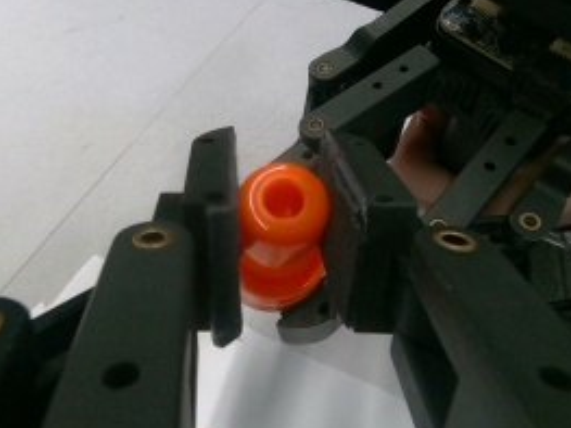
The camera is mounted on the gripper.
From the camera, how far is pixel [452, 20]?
It's about 0.146 meters away.
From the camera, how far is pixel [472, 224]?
It's about 0.126 meters away.
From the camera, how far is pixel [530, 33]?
It's about 0.140 meters away.
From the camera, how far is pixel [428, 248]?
It's about 0.074 meters away.
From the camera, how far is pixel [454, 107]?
It's about 0.159 meters away.
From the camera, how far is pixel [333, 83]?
It's about 0.151 meters away.
